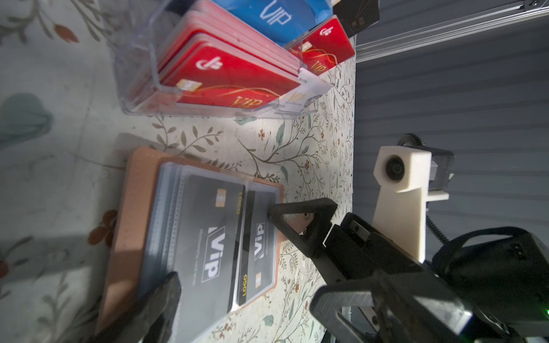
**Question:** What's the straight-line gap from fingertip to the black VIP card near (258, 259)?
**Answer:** 8.3 centimeters.

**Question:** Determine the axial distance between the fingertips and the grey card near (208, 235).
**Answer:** 3.2 centimeters.

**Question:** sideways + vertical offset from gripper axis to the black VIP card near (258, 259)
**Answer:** Left by 1.3 centimeters, down by 5.5 centimeters.

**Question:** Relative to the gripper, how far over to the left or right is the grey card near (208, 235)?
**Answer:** Left by 4.0 centimeters.

